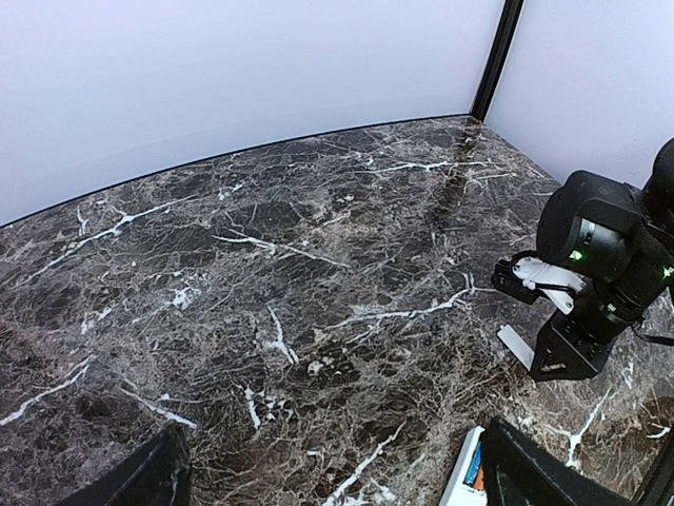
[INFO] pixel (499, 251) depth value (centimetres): 46
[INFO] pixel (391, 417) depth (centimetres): 30
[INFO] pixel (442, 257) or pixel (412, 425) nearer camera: pixel (412, 425)
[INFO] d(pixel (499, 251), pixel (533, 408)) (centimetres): 23
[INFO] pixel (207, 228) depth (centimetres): 44
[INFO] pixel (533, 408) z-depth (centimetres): 31
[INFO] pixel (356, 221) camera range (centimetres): 47
